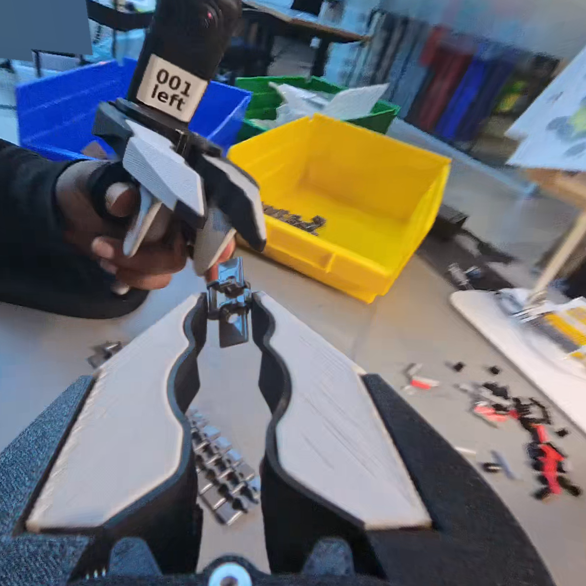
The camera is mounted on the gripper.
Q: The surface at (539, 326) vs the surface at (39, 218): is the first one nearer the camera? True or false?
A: false
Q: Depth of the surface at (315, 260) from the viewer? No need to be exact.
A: It's about 17in away.
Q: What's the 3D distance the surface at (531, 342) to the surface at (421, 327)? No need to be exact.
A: Estimated: 5in.
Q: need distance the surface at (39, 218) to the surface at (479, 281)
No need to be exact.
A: Straight line: 20in.
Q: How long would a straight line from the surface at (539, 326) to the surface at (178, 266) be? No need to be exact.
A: Straight line: 17in.
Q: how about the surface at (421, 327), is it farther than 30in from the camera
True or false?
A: false
